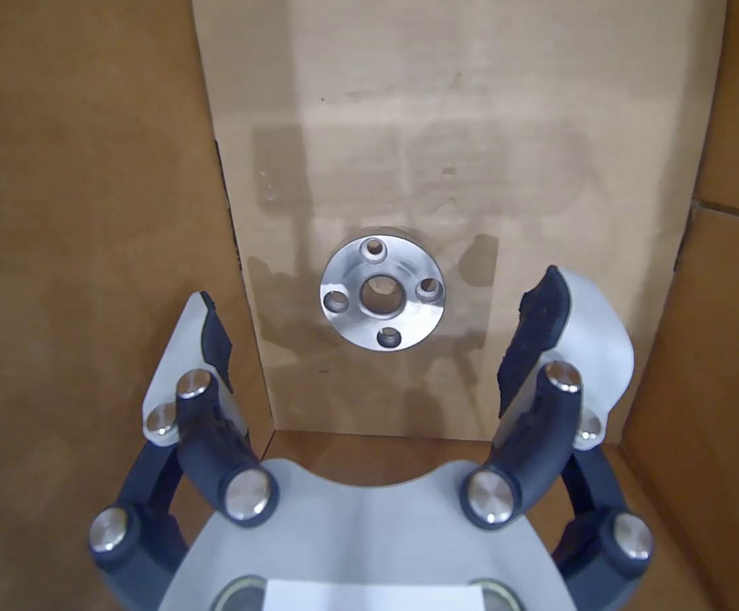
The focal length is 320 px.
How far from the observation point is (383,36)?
0.114 m

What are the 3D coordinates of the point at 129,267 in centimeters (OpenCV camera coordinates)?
(-8.2, -1.3, 10.7)

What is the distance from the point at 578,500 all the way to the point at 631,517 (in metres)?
0.013

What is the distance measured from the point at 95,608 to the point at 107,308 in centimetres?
9.3

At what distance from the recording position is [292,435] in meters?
0.216

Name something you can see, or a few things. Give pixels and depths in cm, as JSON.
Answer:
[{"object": "flange", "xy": [353, 278], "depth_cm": 14.3}]

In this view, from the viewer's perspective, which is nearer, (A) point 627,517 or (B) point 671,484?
(A) point 627,517

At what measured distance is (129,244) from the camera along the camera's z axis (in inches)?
4.18

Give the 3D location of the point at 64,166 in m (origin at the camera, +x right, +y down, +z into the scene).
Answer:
(-0.085, -0.038, 0.083)

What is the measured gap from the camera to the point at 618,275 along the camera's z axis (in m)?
0.146

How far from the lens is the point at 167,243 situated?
0.122m

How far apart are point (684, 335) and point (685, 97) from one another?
0.104m

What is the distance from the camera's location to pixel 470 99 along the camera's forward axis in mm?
121

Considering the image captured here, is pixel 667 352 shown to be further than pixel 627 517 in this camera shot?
Yes

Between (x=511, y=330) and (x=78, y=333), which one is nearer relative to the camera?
(x=78, y=333)

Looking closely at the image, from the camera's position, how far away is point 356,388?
196mm

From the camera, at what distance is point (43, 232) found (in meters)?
0.080

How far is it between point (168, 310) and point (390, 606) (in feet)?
0.394
